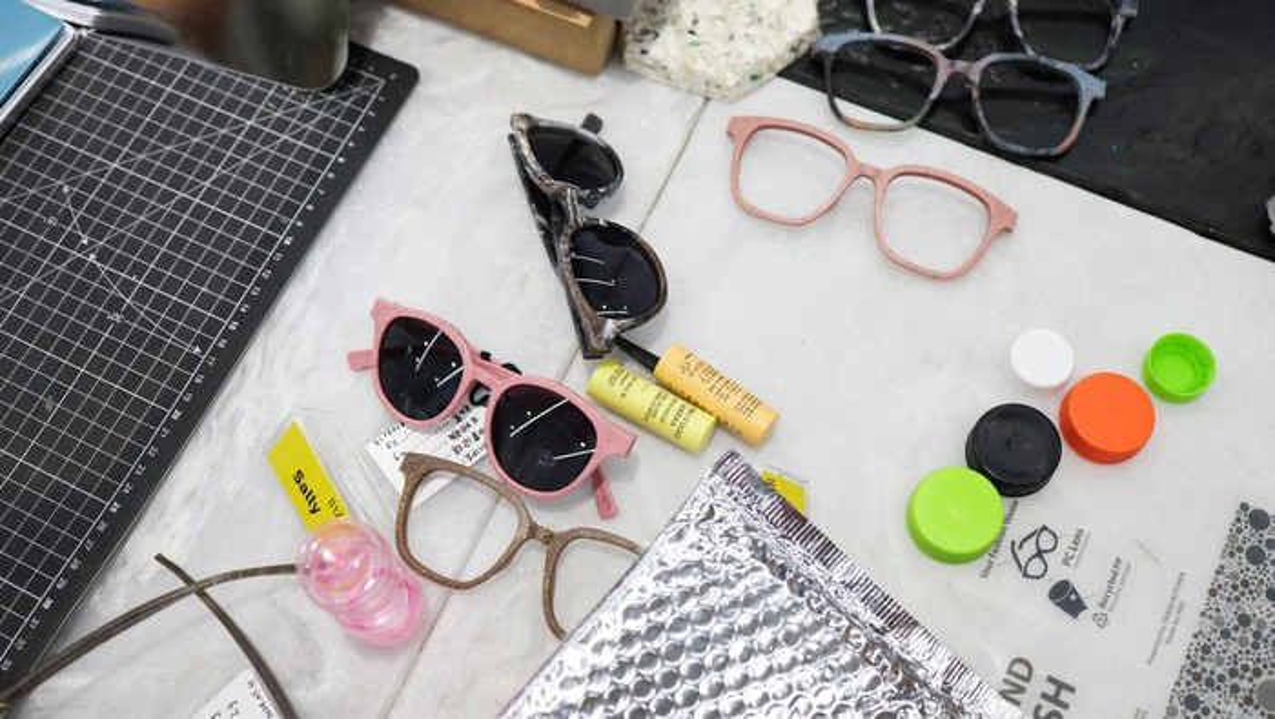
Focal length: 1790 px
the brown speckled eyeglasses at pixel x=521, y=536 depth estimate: 80.8 centimeters
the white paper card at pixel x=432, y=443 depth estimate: 84.3 centimeters
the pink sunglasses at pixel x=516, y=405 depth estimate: 83.1 centimeters
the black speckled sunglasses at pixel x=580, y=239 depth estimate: 85.1 centimeters
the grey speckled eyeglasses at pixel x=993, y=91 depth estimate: 88.6 centimeters
